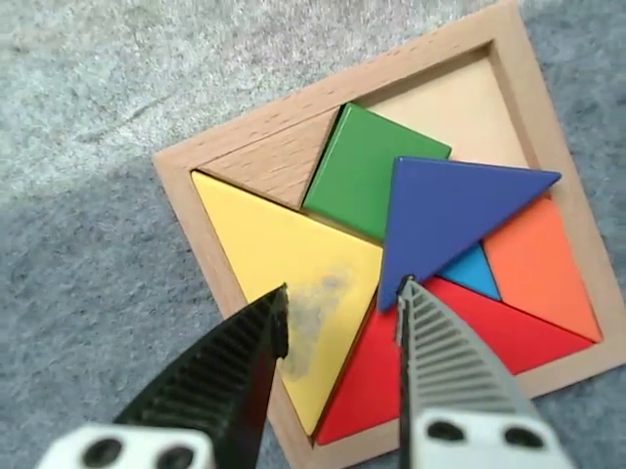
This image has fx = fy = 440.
Tell me the distance from the camera to the point at (461, 132).
a: 29.4 centimetres b: 14.3 centimetres c: 3.3 centimetres d: 6.9 centimetres
=> b: 14.3 centimetres
Tell me the distance from the camera to the point at (576, 36).
a: 7.4 centimetres b: 14.0 centimetres
=> b: 14.0 centimetres
Tell me the distance from the camera to the point at (528, 448).
a: 4.2 centimetres b: 7.1 centimetres c: 2.4 centimetres
=> b: 7.1 centimetres
Tell me the distance from the camera to the point at (416, 184).
a: 1.6 centimetres b: 6.4 centimetres c: 13.0 centimetres d: 3.1 centimetres
=> c: 13.0 centimetres
